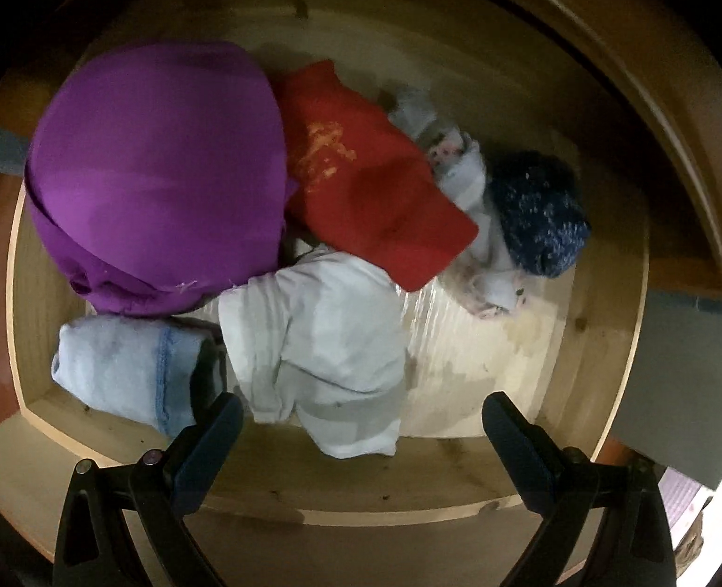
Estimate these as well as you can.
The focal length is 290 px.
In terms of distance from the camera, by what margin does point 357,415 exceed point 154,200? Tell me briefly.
Point 357,415 is farther by 0.041 m.
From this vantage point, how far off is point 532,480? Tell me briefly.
Around 0.058 m.
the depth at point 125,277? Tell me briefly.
Maybe 0.098 m.
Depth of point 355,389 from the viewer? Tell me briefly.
The camera is 0.119 m from point 355,389.
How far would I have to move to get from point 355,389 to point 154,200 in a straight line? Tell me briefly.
The distance is about 0.111 m.
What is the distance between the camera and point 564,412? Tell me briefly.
Somewhere near 0.165 m.
